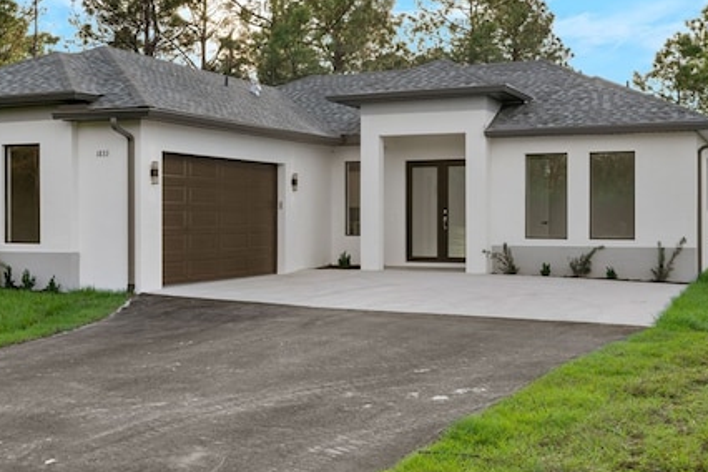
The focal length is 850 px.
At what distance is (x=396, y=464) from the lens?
4.82 m

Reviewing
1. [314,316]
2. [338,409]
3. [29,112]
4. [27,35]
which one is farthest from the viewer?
[27,35]

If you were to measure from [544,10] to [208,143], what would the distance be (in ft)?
81.1

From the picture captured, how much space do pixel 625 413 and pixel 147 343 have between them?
528 centimetres

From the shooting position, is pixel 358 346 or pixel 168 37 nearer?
pixel 358 346

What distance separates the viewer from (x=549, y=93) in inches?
698

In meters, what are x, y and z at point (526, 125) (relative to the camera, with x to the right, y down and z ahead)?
(3.19, -2.06, 15.99)

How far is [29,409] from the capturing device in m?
6.32

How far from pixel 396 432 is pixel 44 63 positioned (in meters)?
11.9

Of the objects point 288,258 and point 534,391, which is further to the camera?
point 288,258

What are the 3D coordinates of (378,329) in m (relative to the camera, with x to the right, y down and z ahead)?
(0.27, 1.06, 9.65)

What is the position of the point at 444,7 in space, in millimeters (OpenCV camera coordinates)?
(3842, -9744, 36269)

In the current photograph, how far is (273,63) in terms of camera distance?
98.5 ft

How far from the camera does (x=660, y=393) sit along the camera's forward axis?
6.31 meters

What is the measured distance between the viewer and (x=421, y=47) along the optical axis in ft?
117

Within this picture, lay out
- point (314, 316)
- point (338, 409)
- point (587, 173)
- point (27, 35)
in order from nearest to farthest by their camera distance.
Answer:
point (338, 409)
point (314, 316)
point (587, 173)
point (27, 35)

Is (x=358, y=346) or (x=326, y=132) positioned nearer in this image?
(x=358, y=346)

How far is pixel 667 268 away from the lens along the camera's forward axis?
1534cm

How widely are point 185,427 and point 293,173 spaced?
1144 centimetres

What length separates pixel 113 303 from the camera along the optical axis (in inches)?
467

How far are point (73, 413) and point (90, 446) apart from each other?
0.96m

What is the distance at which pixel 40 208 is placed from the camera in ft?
43.7

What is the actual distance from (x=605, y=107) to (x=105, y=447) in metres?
13.2
